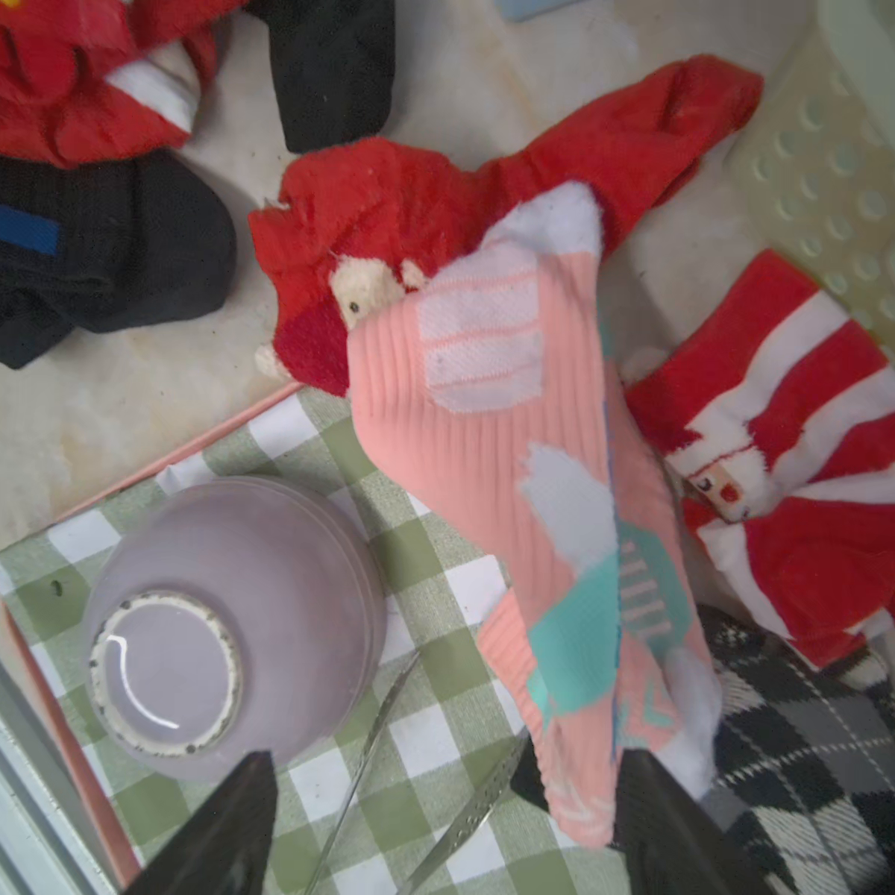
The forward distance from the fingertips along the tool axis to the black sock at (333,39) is 0.163 metres.
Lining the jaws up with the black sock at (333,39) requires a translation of 0.044 metres left and 0.138 metres up.
